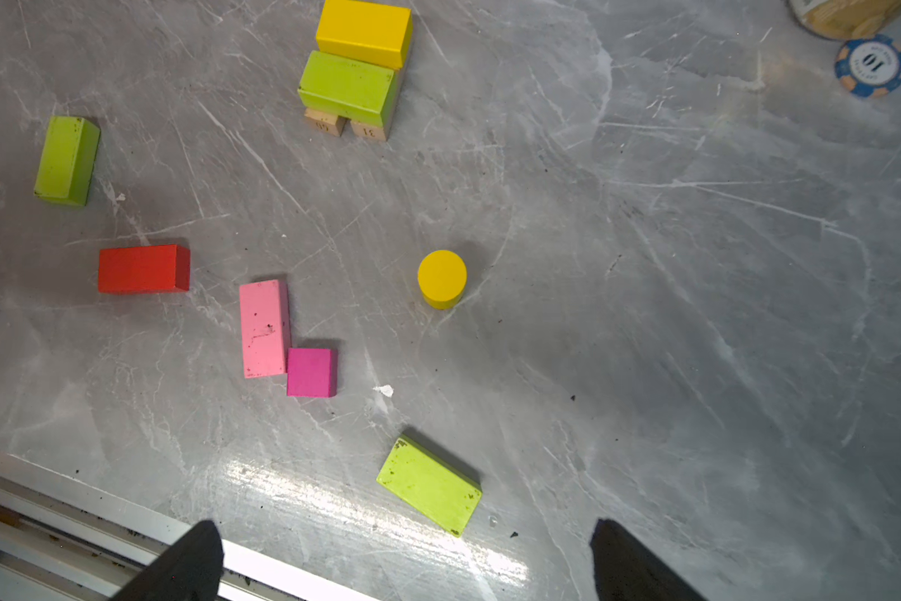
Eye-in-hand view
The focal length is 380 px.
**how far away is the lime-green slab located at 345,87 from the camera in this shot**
The camera is 248 mm from the lime-green slab located at 345,87.

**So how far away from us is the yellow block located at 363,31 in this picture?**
Roughly 251 mm.

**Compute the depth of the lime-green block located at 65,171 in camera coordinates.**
282 mm or so.

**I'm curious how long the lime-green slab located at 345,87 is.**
Maybe 64 mm.

